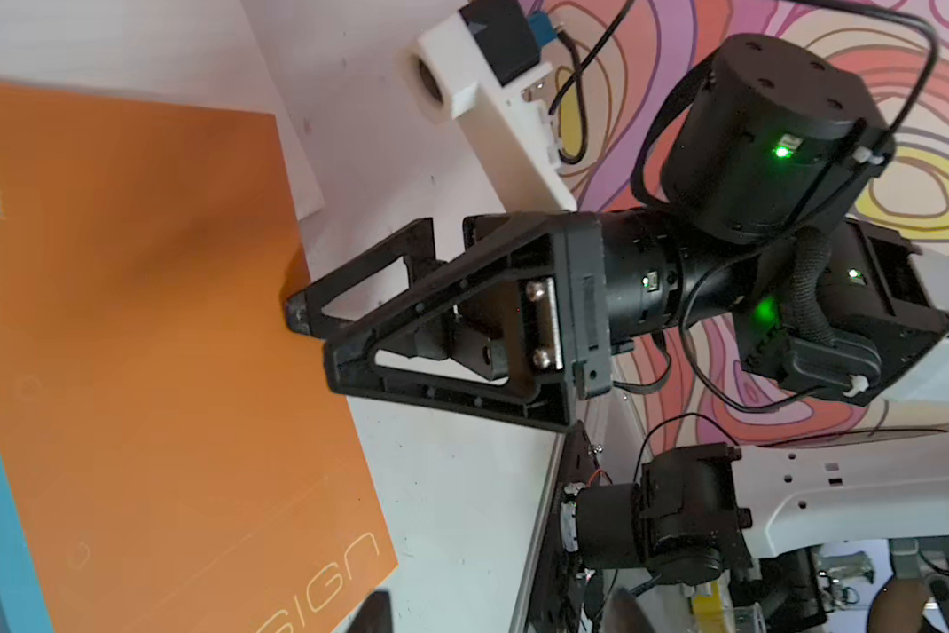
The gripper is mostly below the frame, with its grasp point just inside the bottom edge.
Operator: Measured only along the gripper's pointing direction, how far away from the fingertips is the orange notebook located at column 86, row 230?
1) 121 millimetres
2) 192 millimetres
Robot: 1
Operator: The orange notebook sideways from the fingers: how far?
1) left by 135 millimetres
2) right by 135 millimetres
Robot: 1
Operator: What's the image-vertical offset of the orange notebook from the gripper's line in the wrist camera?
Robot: Up by 15 millimetres
